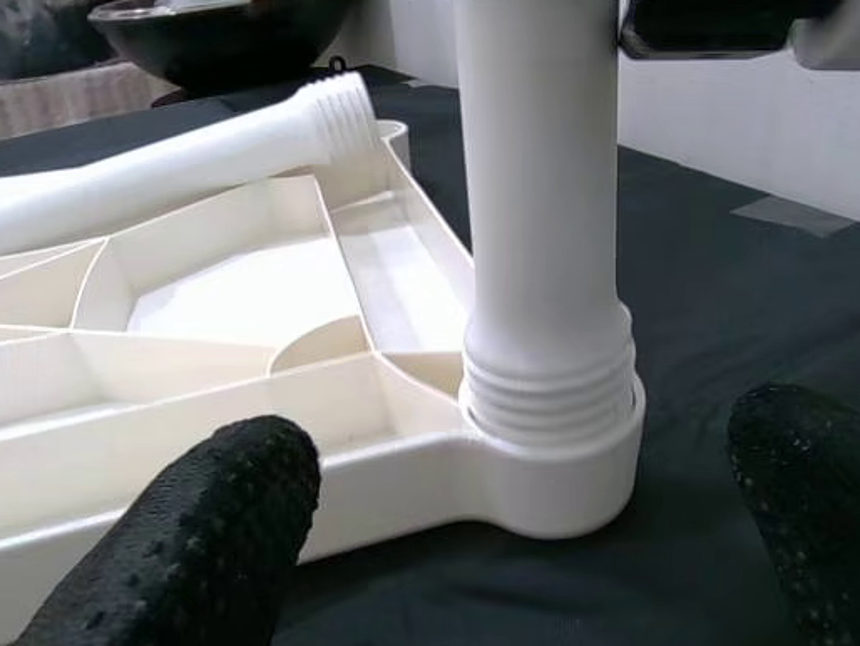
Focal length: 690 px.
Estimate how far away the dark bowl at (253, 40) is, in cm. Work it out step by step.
Real size ≈ 25.5 cm
Edge pixels: (116, 49), (335, 36)
Size in pixels = √((335 − 116)² + (49 − 36)²) = 219 px
Distance from the camera = focal length × real size ÷ size in pixels = 690 × 25.5 ÷ 219 = 80.3 cm
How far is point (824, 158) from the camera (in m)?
0.408
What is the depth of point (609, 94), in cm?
15.3
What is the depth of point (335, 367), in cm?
21.5
